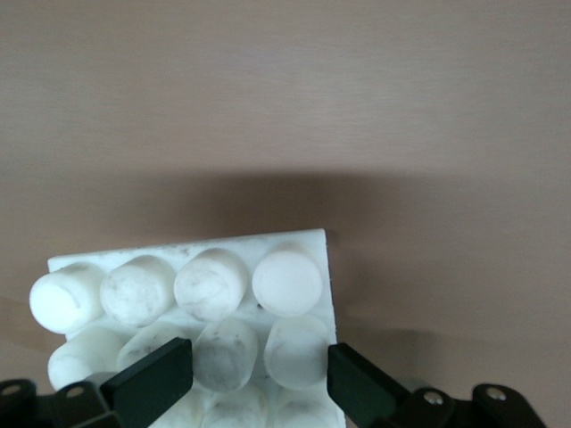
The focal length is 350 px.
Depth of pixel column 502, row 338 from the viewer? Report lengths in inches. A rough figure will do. 6 in.
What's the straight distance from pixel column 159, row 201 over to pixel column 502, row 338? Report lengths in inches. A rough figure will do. 6 in.
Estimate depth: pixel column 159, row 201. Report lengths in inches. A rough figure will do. 6 in.
